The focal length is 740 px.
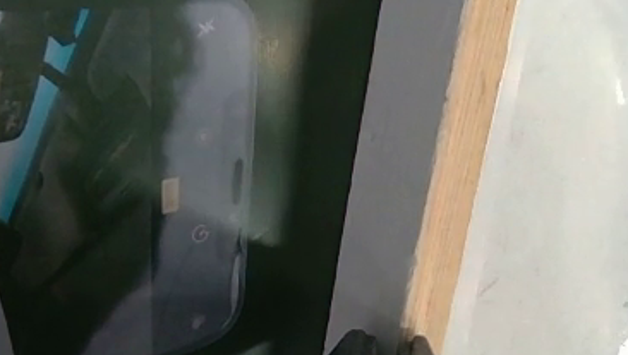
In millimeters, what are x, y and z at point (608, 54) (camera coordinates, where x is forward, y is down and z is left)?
(208, -35, -84)

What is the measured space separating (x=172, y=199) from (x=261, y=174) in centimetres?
1.8

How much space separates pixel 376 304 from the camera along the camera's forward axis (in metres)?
0.152

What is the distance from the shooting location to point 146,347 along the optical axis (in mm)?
132

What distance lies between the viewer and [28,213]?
0.113 meters

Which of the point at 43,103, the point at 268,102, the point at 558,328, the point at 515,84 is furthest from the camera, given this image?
the point at 558,328

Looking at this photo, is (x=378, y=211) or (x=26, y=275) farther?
(x=378, y=211)

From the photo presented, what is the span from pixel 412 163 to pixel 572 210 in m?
0.095

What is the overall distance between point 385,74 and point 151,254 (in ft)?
0.184

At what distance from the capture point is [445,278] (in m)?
0.157

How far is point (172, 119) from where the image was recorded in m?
0.124

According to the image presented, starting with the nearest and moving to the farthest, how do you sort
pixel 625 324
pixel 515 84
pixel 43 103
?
pixel 43 103, pixel 515 84, pixel 625 324

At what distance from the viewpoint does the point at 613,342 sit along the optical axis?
10.56 inches

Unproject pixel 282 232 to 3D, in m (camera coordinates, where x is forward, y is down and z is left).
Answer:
(0.146, 0.011, 0.006)

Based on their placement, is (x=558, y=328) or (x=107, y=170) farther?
(x=558, y=328)

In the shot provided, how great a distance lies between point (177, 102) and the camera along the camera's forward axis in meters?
0.124

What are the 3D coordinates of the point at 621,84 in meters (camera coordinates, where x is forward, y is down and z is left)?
(0.219, -0.028, -0.093)

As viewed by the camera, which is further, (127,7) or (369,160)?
(369,160)

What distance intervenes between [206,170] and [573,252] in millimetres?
141

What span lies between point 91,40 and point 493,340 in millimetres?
143

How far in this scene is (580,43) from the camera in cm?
19.6

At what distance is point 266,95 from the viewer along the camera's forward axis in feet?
0.443
